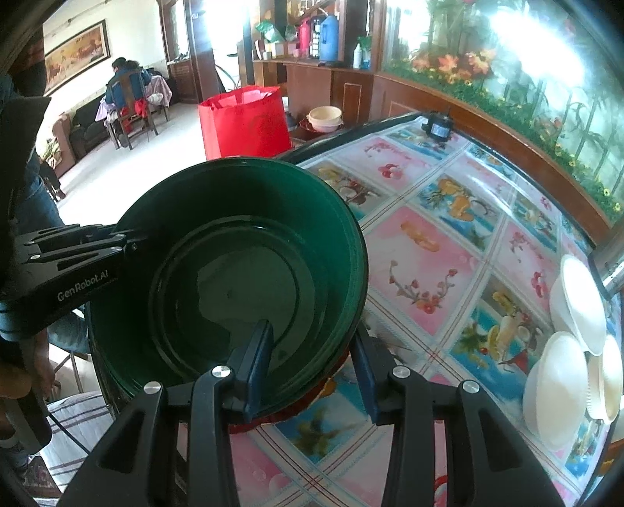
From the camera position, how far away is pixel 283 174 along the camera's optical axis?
16.1cm

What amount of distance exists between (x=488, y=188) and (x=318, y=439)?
46.1cm

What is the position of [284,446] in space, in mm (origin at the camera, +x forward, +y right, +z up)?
(142, -19, -137)

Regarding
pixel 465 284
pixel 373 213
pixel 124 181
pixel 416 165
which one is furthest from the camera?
pixel 124 181

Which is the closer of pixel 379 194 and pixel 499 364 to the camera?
pixel 499 364

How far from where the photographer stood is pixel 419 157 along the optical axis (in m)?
0.37

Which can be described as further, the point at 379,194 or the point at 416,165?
the point at 416,165

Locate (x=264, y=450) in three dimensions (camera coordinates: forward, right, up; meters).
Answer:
(0.139, -0.034, -0.140)

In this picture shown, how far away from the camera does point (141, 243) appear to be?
0.14 metres

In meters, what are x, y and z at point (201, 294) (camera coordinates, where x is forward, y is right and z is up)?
(0.172, -0.084, -0.023)

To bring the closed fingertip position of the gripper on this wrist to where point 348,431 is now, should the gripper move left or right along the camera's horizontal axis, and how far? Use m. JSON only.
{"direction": "right", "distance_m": 0.028}

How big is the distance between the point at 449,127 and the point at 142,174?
2.27 meters

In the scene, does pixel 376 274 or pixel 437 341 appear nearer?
pixel 437 341

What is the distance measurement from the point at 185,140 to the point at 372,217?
248.6 centimetres

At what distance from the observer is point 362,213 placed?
0.924 ft

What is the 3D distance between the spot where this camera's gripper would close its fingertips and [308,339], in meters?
0.02

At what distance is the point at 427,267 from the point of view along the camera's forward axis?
237 millimetres

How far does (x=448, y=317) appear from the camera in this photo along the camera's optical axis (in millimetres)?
204

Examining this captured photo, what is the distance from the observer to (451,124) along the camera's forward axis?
0.39 m

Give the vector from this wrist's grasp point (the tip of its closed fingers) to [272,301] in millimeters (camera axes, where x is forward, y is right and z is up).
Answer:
(35, -27, 11)

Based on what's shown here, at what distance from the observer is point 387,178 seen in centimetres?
32.5

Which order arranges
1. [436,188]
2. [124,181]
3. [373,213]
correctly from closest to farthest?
[373,213], [436,188], [124,181]

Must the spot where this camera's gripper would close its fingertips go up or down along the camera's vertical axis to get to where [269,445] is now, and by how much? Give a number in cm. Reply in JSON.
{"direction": "down", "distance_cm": 10.0}

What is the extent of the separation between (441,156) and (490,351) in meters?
0.36

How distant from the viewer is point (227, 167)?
0.543ft

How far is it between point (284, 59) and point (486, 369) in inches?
73.18

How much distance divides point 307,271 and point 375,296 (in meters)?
0.08
